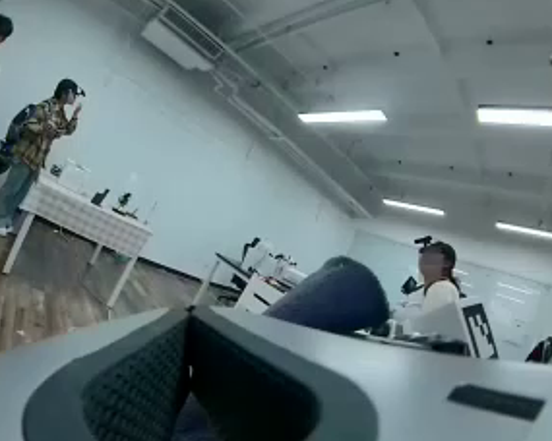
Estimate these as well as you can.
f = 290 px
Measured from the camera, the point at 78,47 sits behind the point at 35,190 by 104 cm.
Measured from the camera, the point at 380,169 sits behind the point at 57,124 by 430 cm.
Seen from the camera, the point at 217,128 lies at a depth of 415 cm.
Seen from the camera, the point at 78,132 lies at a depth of 278 cm.
